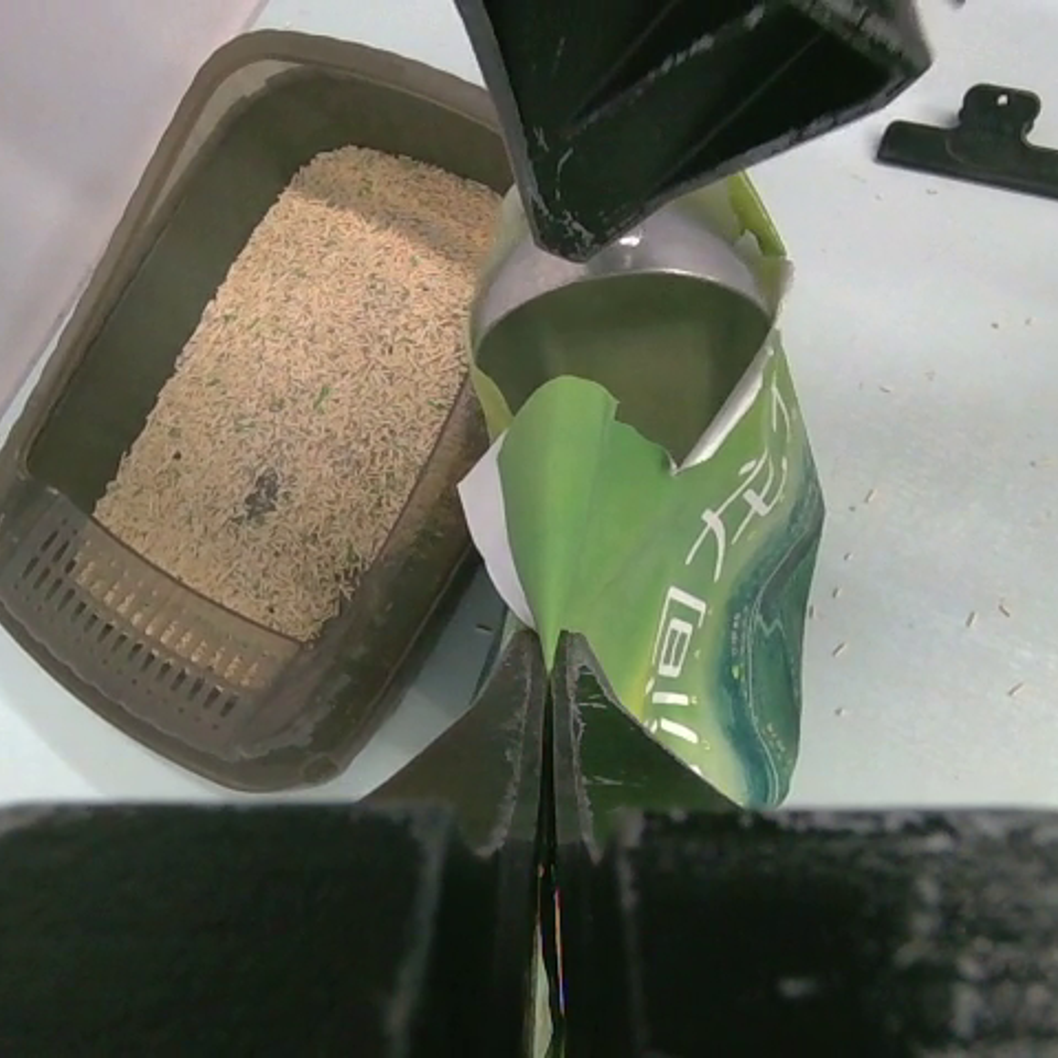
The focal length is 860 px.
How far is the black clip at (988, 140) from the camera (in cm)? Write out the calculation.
Real size ≈ 4.8 cm
Opposite edges: (980, 181), (1000, 86)
Apparent size = sqrt((1000 - 980)^2 + (181 - 86)^2) = 97 px
Distance = focal length * real size / apparent size = 860 * 4.8 / 97 = 42.6 cm
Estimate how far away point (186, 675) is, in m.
0.40
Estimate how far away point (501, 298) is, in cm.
21.4
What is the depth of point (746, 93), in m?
0.13
